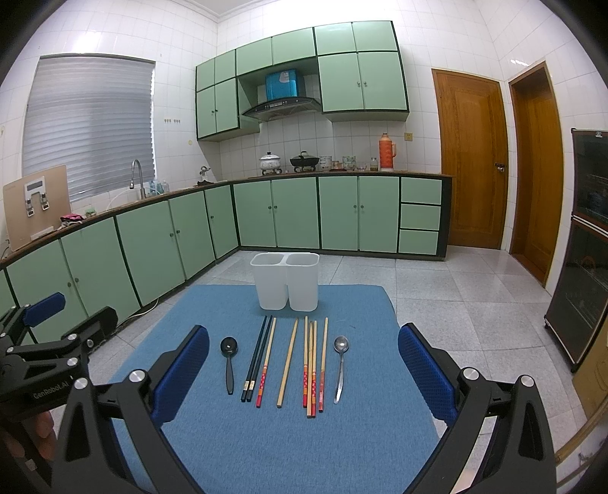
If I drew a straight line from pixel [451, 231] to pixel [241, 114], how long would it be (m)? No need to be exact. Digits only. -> 2.6
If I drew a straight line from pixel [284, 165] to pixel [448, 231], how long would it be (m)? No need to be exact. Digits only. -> 1.9
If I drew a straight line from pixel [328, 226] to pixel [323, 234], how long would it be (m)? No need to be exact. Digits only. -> 0.1
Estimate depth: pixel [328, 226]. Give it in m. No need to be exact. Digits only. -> 2.1
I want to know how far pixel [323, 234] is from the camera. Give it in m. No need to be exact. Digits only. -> 2.2
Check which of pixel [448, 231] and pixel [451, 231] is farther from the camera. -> pixel [451, 231]
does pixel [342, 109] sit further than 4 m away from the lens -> Nope.
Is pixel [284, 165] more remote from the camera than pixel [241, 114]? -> Yep.
